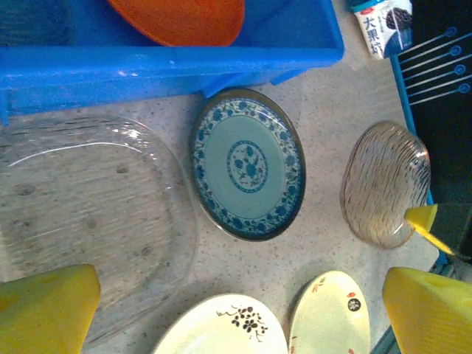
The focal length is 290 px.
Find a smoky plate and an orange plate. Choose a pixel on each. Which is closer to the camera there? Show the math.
Smoky plate: at (81, 214), depth: about 19.8 cm
Orange plate: at (181, 15), depth: about 25.9 cm
Compare the depths: 19.8 < 25.9
Closer to the camera: smoky plate
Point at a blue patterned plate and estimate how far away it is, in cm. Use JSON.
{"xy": [249, 173], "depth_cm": 29.4}
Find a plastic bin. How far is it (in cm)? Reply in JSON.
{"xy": [169, 63], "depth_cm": 14.5}
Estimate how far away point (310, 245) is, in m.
0.344
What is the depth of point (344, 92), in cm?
44.1
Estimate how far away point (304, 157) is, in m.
0.328
